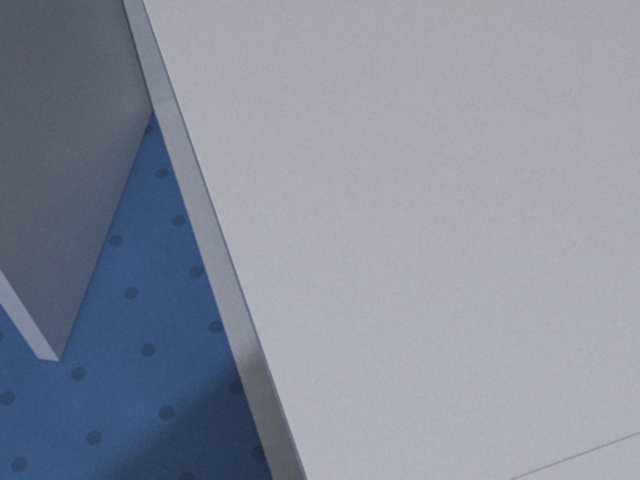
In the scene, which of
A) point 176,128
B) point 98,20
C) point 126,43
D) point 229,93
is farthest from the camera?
point 176,128

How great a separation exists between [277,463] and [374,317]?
29.2cm

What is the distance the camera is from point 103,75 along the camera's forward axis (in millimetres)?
549

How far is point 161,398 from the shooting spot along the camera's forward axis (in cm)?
52.5

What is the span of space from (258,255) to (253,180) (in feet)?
0.083

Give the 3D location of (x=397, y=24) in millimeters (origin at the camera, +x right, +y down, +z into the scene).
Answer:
(25, -69, 277)

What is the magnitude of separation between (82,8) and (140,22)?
0.239ft

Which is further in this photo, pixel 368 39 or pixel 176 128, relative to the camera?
pixel 176 128

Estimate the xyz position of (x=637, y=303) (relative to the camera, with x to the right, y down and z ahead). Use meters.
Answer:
(0.080, 0.016, 0.218)

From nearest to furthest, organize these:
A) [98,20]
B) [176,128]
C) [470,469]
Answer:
1. [470,469]
2. [98,20]
3. [176,128]

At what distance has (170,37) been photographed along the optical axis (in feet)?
0.907

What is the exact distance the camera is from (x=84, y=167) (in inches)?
21.17

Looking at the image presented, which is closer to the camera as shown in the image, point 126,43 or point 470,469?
point 470,469

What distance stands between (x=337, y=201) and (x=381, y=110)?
0.117 feet

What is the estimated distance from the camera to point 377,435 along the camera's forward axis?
0.201 meters

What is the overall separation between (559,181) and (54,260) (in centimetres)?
35.2

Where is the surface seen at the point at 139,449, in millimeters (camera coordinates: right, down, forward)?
(-106, 123, 508)

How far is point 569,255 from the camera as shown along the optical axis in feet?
0.744

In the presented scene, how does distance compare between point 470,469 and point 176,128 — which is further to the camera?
point 176,128

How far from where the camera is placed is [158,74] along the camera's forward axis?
24.29 inches

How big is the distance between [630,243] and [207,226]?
38.5 cm

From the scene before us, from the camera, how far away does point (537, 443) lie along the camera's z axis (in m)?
0.199

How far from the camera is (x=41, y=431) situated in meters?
0.516
